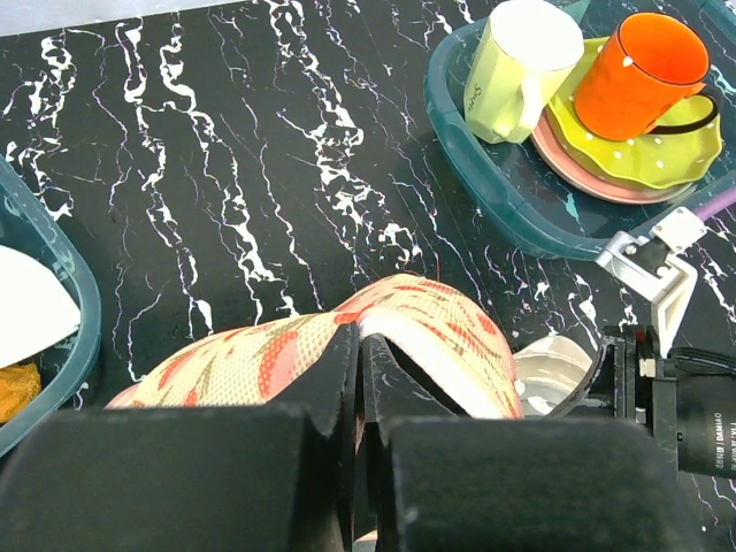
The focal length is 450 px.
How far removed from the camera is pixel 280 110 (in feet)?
1.488

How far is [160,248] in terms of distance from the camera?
39.0 centimetres

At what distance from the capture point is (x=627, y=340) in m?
0.247

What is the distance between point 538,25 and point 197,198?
335 millimetres

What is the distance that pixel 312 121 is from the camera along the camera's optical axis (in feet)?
1.490

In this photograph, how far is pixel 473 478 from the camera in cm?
3.4

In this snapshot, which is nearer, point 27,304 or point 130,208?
point 27,304

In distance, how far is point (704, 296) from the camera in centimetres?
44.3

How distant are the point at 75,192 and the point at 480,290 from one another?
1.236 ft

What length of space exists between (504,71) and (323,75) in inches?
7.72

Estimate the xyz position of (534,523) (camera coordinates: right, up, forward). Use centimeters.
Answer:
(1.1, -1.7, 3.1)

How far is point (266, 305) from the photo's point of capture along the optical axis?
15.18 inches

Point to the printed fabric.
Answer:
(265,360)

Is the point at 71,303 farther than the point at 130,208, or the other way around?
the point at 130,208

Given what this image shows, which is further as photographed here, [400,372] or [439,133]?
[439,133]

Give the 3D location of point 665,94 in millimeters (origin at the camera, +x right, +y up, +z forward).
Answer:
(263, 165, 395)

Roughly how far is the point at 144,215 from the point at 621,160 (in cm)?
47.0

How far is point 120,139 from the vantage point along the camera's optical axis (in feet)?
1.380
